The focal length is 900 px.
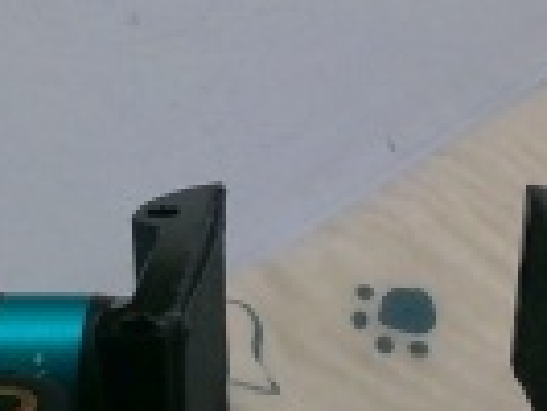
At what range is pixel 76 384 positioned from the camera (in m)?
0.08

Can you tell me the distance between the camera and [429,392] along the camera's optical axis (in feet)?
0.47

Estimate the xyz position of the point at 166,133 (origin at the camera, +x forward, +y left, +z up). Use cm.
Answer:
(20.4, 2.4, 1.6)

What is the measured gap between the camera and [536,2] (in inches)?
9.80

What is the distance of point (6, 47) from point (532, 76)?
13.2 cm

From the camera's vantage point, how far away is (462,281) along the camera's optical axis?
0.16 m

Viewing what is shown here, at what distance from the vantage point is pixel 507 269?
0.16 metres

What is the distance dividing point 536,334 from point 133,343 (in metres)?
0.05

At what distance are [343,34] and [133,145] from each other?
0.07 m

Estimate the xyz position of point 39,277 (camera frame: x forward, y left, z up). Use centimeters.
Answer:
(17.7, 4.6, -1.4)

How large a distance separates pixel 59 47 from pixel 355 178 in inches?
3.08

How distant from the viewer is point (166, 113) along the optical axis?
20.7cm

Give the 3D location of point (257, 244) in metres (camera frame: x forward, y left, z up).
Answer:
(0.188, 0.003, -0.008)

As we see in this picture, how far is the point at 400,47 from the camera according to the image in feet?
0.76

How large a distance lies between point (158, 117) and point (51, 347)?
132 millimetres

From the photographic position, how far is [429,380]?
0.15 metres

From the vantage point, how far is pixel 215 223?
9.4cm

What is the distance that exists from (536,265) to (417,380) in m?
0.05
